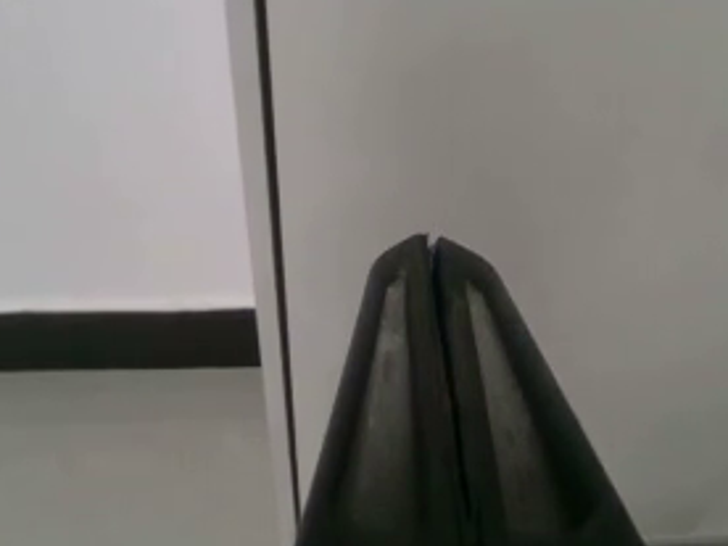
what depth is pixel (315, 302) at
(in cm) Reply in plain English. Seen from the camera, pixel (315, 302) lies at a depth of 34.0 centimetres.
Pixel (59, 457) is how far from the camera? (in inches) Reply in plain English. The distance between the lens and pixel (59, 457) is 27.8 inches.
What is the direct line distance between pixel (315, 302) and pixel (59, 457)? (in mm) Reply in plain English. Taking depth into account, pixel (315, 302) and pixel (59, 457) are 456 millimetres apart.
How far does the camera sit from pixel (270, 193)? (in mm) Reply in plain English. Pixel (270, 193) appears at a camera distance of 300 millimetres.
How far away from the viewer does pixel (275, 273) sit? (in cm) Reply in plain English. Looking through the camera, pixel (275, 273) is about 32.7 centimetres away.
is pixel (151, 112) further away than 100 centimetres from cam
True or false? false
